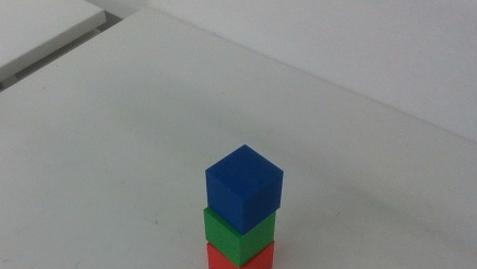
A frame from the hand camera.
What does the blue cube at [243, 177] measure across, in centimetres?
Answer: It's about 7 centimetres across.
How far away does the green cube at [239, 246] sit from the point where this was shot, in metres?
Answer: It's 0.46 metres away.
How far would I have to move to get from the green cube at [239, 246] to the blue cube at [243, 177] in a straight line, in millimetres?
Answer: 71 millimetres or so.
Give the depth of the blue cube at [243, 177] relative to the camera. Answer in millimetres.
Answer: I'd estimate 434 millimetres.
